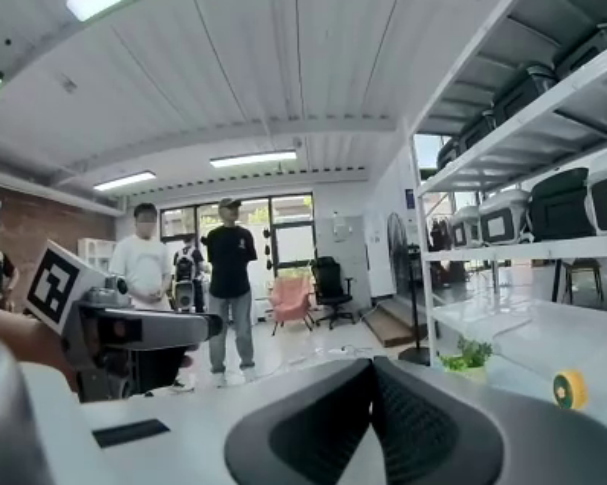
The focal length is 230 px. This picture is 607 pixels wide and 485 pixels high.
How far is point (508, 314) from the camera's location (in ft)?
2.735

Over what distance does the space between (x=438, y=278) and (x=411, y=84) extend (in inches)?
135.77

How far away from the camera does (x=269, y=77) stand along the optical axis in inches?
85.62

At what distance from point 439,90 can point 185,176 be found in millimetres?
4931

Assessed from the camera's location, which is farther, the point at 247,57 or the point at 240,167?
the point at 240,167

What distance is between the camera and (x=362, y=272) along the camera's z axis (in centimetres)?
421.0

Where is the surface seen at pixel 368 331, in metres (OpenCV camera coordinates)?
(0.850, 1.252, 2.986)

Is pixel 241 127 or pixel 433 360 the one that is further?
pixel 241 127

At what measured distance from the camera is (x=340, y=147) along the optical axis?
378.8 centimetres

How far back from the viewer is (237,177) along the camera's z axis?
16.483ft

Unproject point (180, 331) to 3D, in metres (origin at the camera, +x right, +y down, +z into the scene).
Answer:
(-0.115, 0.078, 0.204)

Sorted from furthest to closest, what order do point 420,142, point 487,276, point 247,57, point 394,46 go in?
point 420,142 > point 487,276 > point 247,57 > point 394,46

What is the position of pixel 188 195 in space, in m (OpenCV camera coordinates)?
(-2.574, -1.003, 5.141)

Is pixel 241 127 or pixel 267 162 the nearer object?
pixel 241 127

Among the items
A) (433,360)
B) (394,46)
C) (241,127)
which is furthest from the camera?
(241,127)

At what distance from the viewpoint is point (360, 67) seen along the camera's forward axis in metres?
1.984

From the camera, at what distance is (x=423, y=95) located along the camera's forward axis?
6.400ft

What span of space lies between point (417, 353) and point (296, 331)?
212.1 centimetres

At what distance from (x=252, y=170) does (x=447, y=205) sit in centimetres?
428.2

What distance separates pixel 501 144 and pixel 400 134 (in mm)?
2571

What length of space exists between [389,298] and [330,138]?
10.248 feet

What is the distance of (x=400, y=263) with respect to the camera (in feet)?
6.719

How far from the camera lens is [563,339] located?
1.452ft
